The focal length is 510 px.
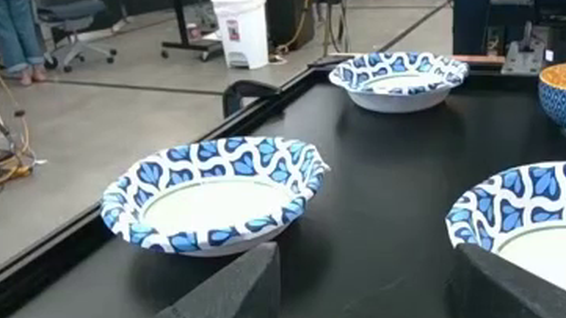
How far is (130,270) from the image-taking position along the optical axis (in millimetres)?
390

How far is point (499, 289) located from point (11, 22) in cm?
485.8

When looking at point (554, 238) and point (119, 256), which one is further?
point (119, 256)

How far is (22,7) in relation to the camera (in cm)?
428.2

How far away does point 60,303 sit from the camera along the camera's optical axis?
365 millimetres

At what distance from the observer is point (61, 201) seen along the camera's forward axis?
8.225ft

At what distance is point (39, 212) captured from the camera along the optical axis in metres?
2.429

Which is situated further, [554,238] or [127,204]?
[127,204]

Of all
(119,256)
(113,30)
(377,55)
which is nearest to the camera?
(119,256)

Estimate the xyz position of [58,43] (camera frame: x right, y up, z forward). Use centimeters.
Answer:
(-229.5, 119.0, 543.3)

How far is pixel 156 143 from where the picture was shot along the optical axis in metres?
3.076

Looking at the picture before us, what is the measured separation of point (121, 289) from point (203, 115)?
3.139 m

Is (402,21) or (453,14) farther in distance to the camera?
(402,21)

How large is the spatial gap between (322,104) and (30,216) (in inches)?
83.44

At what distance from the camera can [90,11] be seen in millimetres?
5160

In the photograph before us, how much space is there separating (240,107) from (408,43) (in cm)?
349.6

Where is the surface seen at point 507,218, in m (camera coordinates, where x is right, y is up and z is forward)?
(0.167, -0.044, 0.363)

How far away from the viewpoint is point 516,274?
8.5 centimetres

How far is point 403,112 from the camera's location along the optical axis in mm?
631

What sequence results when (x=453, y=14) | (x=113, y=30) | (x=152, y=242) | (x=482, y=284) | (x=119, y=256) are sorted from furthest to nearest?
(x=113, y=30) → (x=453, y=14) → (x=119, y=256) → (x=152, y=242) → (x=482, y=284)

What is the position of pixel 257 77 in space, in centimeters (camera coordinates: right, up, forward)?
(-19.5, 66.2, 420.0)

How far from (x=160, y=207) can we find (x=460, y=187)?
26.5cm

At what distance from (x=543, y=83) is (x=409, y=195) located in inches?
8.15
